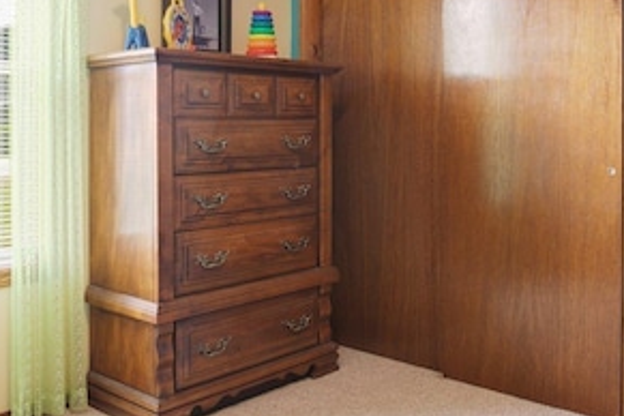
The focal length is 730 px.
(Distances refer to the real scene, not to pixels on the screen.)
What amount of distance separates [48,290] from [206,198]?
0.68m

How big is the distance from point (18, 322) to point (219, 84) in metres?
1.13

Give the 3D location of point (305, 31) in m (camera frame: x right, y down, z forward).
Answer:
(-0.03, -0.91, 3.68)

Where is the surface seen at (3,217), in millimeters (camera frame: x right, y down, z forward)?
(-1131, 31, 2669)

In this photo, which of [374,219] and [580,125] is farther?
[374,219]

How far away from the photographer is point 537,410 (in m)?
2.91

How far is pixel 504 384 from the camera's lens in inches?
122

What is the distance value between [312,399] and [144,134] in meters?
1.24

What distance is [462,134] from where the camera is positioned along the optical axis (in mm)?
3145

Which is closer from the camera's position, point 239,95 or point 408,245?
point 239,95

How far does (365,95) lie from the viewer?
352cm

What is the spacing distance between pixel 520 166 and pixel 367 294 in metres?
1.05

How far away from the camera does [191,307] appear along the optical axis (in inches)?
106

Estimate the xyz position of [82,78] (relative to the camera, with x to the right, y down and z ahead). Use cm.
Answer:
(-90, -51, 281)

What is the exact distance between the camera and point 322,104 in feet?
10.4

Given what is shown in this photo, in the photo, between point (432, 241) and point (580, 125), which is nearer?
point (580, 125)

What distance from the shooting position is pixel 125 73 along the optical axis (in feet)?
8.81

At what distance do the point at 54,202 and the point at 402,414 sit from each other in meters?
1.53

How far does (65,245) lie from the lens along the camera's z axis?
2787 millimetres

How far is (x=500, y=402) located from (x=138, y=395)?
1.40 m

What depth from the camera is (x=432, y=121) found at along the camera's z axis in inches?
129
